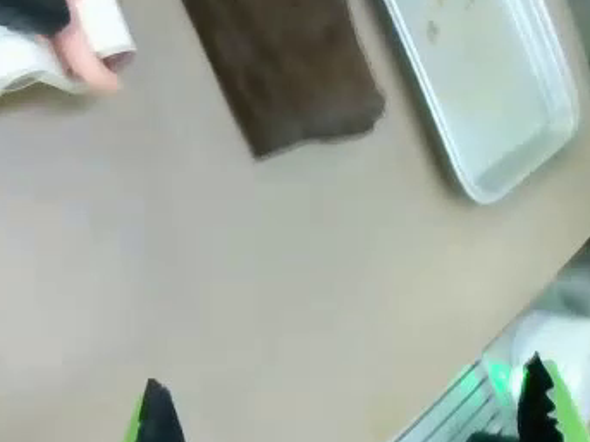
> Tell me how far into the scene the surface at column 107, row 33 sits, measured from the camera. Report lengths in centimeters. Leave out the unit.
34.1
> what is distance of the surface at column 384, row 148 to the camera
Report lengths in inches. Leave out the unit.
22.0
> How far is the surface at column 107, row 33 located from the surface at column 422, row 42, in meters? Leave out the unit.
0.372
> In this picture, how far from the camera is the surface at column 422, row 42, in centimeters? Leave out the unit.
61.5
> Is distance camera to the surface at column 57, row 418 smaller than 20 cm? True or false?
false
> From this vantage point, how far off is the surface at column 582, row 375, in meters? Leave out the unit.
0.799
